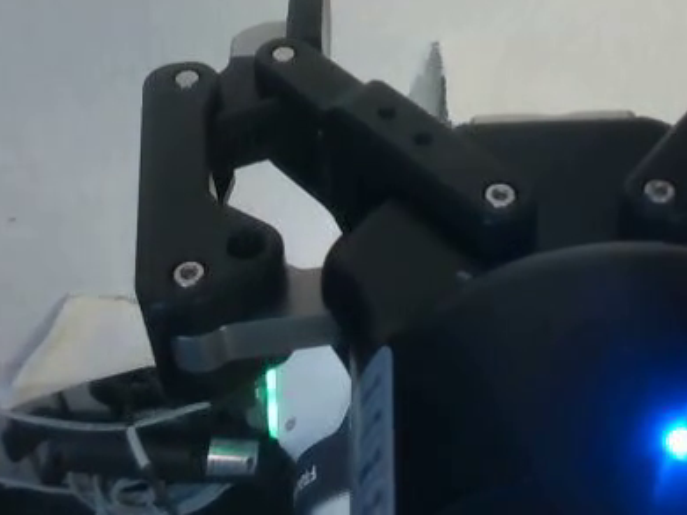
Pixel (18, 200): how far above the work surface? Its height is 0.0 inches.
